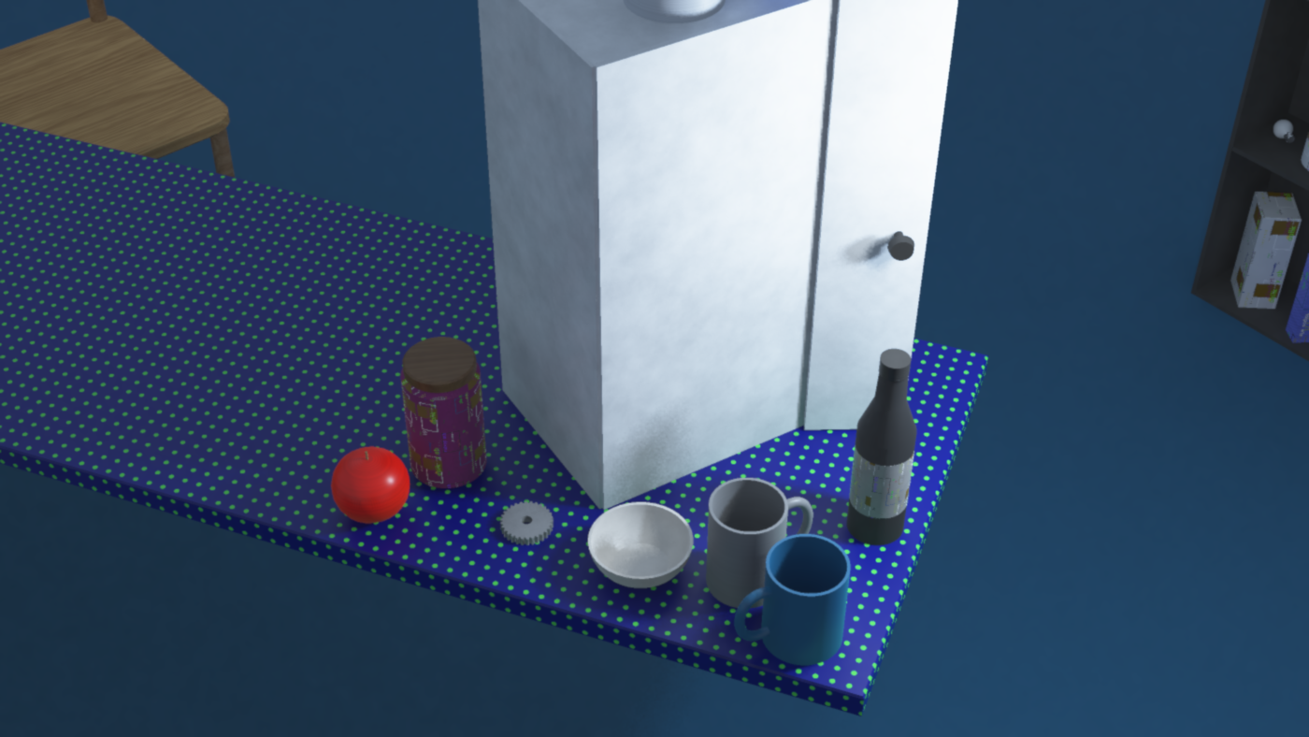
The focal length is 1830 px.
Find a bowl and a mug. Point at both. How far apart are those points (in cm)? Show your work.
Bowl: pixel (640, 543), depth ≈ 189.5 cm
Mug: pixel (743, 550), depth ≈ 178.0 cm
Difference in the image plane ≈ 10.1 cm
Depth difference = 189.5 − 178.0 = 11.5 cm
Straight-line distance = √(difference in the image plane² + depth difference²) = √(10.1² + 11.5²) = 15.3 cm
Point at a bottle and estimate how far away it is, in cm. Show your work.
Location: (883, 456)
Edge pixels: (855, 443), (913, 450)
Size in pixels = √((913 − 855)² + (450 − 443)²) = 58 px
Actual size ≈ 5.8 cm
Distance from the camera = focal length × actual size / size in pixels = 1830 × 5.8 / 58 = 183.0 cm
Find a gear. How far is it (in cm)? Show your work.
Location: (526, 530)
Edge pixels: (501, 527), (551, 519)
Size in pixels = √((551 − 501)² + (527 − 519)²) = 51 px
Actual size ≈ 5.3 cm
Distance from the camera = focal length × actual size / size in pixels = 1830 × 5.3 / 51 = 190.2 cm
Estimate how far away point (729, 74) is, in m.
1.67
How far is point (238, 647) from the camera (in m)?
2.66
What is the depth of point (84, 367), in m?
2.11
